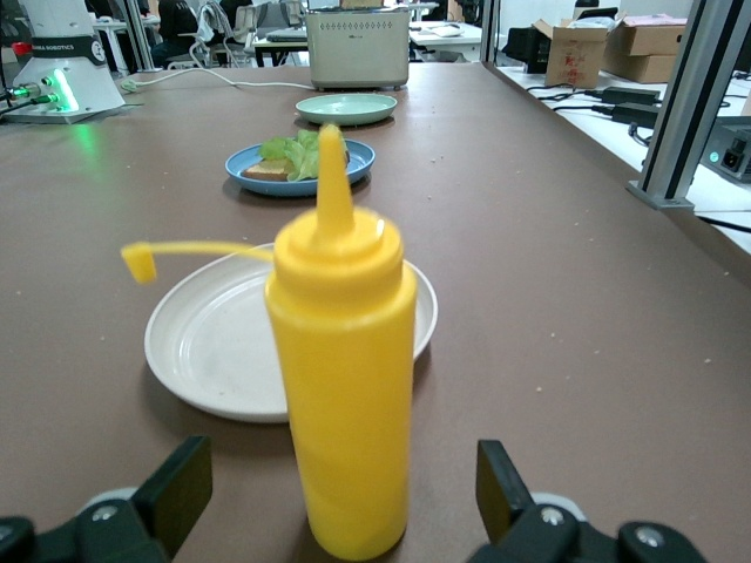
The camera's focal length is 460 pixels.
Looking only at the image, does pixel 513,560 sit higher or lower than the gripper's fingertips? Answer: lower
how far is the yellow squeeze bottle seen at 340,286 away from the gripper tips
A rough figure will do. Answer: about 7 cm
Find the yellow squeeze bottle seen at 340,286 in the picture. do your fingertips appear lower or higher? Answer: lower
